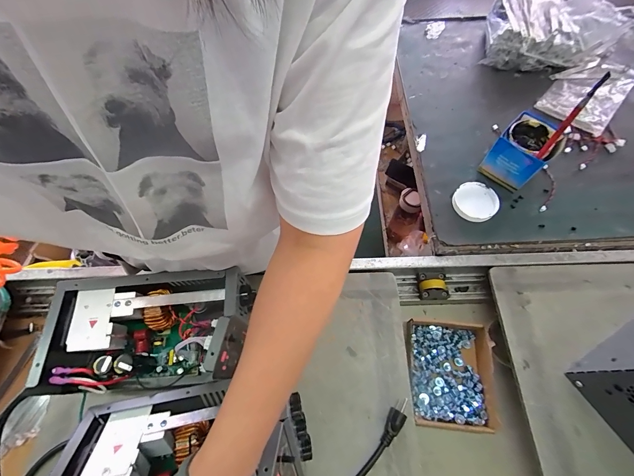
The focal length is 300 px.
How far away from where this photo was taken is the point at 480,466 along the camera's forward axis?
511 millimetres

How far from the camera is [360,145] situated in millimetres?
221

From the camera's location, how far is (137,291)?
43.5 cm

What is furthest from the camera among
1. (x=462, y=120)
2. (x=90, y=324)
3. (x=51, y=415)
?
(x=462, y=120)

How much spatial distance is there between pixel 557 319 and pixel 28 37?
2.322ft

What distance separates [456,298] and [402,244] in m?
0.401

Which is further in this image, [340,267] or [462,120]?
[462,120]

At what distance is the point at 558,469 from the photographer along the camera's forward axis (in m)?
0.438

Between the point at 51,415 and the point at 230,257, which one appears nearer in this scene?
the point at 230,257

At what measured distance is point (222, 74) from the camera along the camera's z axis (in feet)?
0.589

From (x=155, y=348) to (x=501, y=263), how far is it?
609 millimetres

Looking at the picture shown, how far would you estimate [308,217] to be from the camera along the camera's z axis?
0.824 ft

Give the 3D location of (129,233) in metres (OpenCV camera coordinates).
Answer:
(-0.177, -0.004, 0.287)

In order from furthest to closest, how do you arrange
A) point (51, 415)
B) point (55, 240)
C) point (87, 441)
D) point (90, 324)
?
point (51, 415) > point (90, 324) > point (87, 441) > point (55, 240)

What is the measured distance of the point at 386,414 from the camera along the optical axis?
0.472 meters

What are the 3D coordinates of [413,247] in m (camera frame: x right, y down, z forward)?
(0.306, 0.031, 0.964)

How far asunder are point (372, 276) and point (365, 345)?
129mm

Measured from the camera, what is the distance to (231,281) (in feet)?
1.377

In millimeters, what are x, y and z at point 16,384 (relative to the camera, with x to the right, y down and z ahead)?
(-556, 271, 562)

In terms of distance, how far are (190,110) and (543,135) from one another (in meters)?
0.671

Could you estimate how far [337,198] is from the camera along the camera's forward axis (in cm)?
23.4

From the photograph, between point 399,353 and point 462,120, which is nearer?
point 399,353

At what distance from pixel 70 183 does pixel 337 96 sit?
8.24 inches
